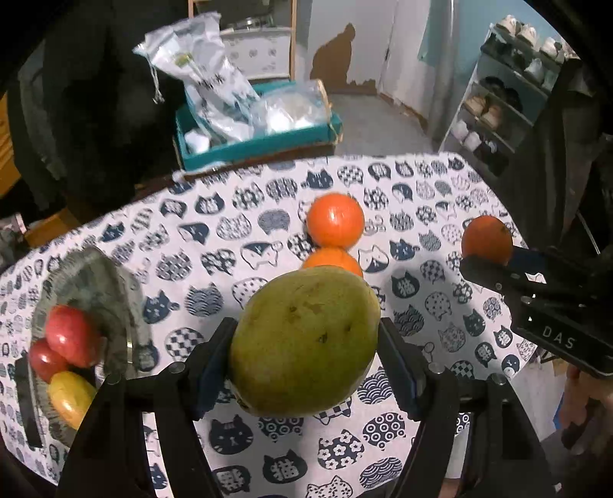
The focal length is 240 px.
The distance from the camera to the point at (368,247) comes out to 29.3 centimetres.
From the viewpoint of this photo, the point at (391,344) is 8.8 centimetres away.
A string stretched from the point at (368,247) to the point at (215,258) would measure 18.7 centimetres.
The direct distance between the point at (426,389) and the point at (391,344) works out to 2.6 centimetres.
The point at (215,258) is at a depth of 25.3 centimetres.
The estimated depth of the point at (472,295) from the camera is 26.4 centimetres.
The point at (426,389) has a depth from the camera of 6.5 centimetres.
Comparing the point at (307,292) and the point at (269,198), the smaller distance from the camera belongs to the point at (307,292).
